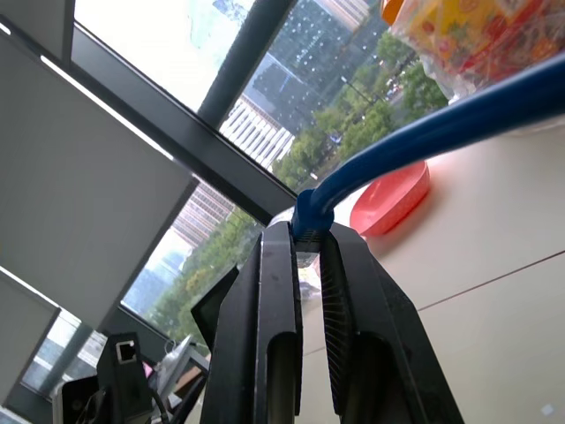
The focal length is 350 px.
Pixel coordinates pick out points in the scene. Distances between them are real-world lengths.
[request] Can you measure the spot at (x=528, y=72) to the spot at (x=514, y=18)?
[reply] 33 centimetres
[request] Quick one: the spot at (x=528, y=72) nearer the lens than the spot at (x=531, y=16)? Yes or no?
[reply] Yes
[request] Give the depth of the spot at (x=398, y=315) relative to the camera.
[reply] 6 centimetres
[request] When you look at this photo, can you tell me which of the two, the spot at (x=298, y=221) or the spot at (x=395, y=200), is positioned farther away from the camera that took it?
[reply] The spot at (x=395, y=200)
